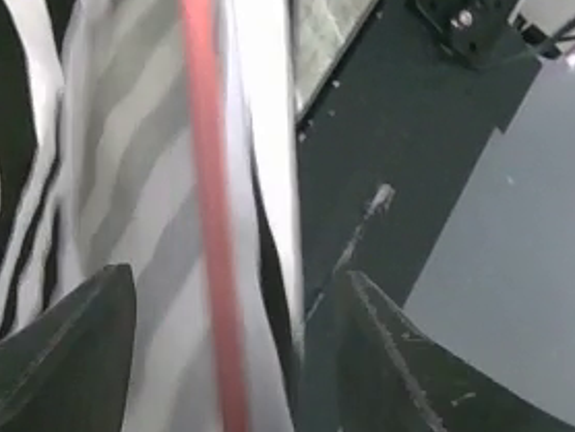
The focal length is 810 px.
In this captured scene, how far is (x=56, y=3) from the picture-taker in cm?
38.9

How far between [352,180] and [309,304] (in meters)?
0.079

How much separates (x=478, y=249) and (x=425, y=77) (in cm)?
11.8

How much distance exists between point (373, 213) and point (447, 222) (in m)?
0.060

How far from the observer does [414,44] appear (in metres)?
0.514

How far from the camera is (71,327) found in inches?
4.32

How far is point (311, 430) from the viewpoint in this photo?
1.517 feet

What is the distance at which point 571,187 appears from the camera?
58.4cm

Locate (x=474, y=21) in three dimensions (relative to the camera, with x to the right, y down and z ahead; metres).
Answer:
(0.122, -0.127, 0.528)

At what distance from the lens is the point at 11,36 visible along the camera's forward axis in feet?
1.243

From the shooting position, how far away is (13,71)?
0.374m

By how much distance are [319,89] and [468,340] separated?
18.8 centimetres

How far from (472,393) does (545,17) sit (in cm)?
53.8

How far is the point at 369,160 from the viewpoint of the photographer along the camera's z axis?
0.491 meters

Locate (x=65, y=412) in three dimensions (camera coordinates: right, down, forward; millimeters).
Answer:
(-28, 24, 100)

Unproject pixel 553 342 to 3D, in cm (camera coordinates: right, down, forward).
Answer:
(18.4, 8.7, 56.7)

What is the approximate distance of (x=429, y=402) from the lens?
8.6 cm
